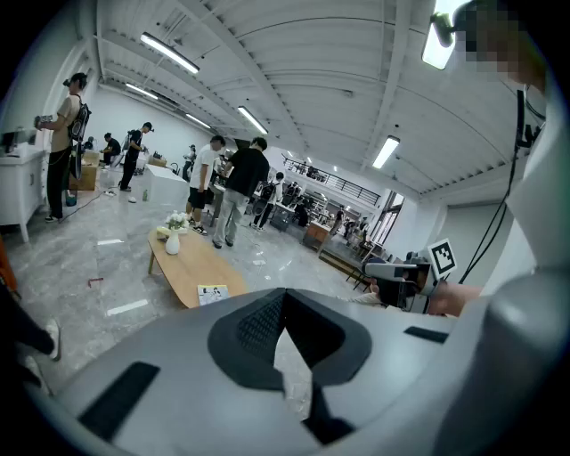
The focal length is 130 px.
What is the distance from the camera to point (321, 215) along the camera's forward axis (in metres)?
4.46

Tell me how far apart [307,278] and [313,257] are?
1001mm

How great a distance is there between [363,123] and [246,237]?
117.55 inches

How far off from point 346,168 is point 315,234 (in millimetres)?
2010

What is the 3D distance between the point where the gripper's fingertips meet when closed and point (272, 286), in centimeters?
168.5

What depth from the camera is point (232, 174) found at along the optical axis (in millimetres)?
1668

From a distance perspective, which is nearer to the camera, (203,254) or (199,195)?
(203,254)

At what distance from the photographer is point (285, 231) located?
161.49 inches

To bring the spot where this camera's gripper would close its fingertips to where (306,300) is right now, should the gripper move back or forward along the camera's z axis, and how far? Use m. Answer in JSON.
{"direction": "back", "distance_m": 0.026}

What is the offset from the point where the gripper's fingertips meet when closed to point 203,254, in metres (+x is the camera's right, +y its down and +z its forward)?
(-0.643, 0.173, 0.835)

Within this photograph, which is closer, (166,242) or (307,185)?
(166,242)

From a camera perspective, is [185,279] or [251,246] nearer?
[185,279]

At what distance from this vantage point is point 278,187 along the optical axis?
9.515 feet

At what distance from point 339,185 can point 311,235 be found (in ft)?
6.55

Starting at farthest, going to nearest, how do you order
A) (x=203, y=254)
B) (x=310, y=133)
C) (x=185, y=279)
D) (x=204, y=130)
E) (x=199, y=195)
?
(x=204, y=130), (x=310, y=133), (x=199, y=195), (x=203, y=254), (x=185, y=279)

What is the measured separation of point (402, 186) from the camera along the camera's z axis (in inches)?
105.46

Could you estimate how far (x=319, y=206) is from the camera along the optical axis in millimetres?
4547

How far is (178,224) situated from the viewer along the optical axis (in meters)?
0.75

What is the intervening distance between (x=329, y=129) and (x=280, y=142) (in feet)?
6.35

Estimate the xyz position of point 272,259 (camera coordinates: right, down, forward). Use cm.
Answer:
(-21.9, 58.8, 224.9)

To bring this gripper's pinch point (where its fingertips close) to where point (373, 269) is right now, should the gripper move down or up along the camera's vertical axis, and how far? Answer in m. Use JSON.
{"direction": "down", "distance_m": 0.032}

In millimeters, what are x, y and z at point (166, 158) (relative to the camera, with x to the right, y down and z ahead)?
(-4055, -2301, 3411)

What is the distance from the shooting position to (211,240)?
195.0 cm

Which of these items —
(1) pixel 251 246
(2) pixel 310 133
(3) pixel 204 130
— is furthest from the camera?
(3) pixel 204 130

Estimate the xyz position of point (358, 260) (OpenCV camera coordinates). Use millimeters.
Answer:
(2197, 1054, 3658)

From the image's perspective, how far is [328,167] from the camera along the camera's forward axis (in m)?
4.17

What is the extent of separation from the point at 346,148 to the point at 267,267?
10.336 ft
